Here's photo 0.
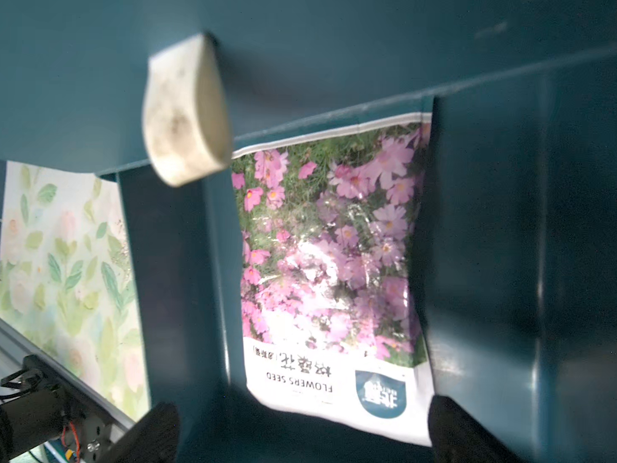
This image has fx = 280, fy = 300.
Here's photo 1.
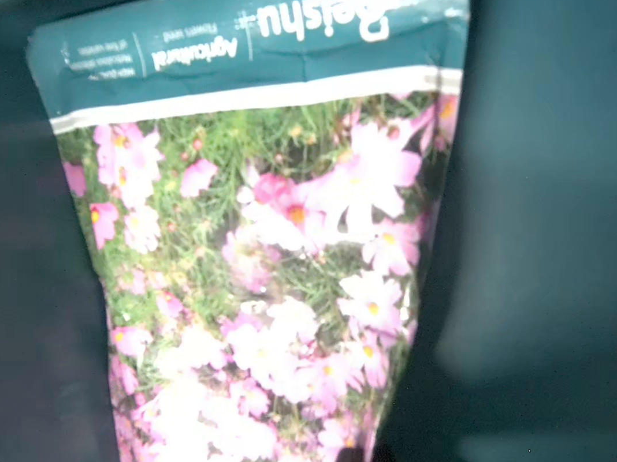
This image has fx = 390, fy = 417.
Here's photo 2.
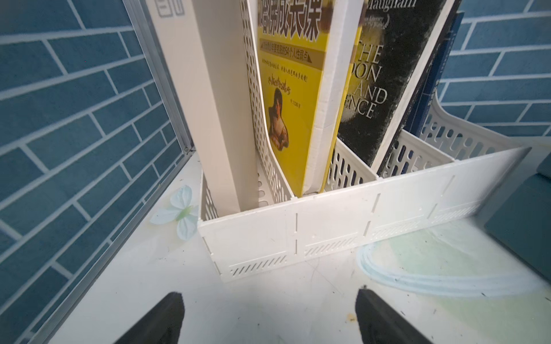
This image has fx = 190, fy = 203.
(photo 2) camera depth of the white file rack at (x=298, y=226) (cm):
18
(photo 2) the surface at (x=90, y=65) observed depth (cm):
29
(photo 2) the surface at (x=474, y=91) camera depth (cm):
36
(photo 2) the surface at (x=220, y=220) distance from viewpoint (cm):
15
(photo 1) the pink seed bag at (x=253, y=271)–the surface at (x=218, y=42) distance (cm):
5
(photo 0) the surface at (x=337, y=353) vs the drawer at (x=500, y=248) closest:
drawer at (x=500, y=248)
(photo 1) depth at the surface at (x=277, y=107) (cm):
9
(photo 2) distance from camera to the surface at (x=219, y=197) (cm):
15
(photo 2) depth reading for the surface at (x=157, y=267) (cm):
24
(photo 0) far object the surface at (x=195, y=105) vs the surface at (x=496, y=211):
surface at (x=496, y=211)
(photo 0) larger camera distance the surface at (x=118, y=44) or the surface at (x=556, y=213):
surface at (x=556, y=213)
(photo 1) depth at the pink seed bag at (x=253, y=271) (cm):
10
